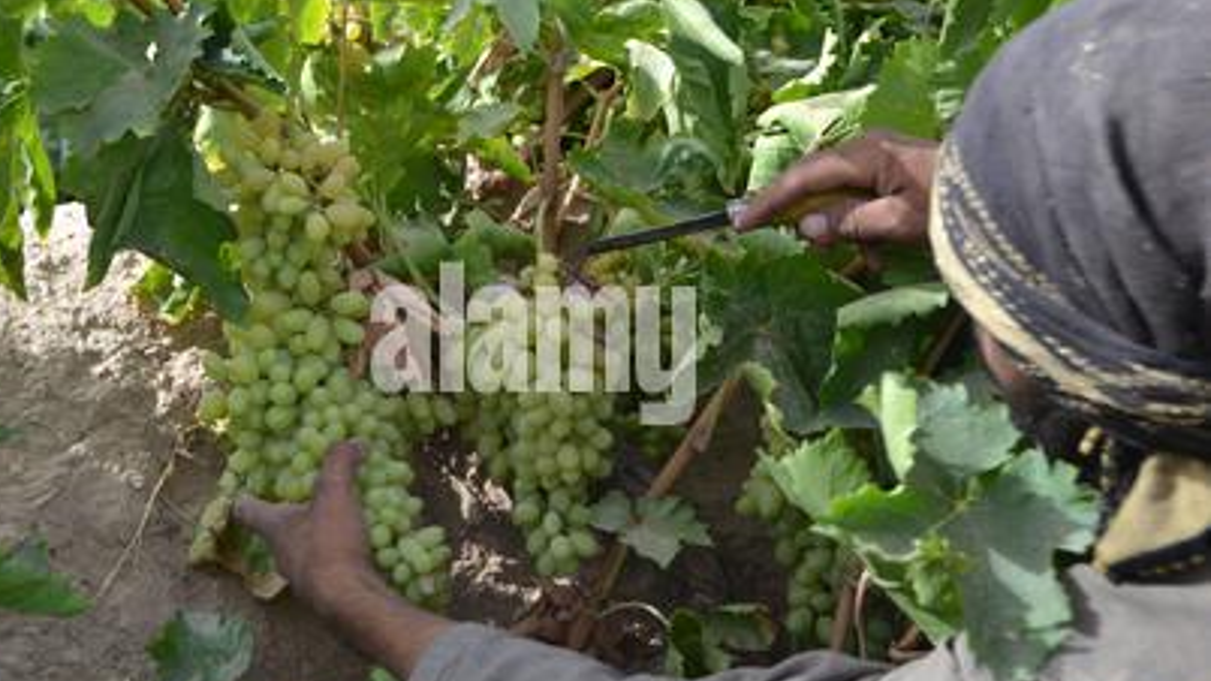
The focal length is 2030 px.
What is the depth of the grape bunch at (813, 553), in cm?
213.1
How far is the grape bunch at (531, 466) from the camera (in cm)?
214.3
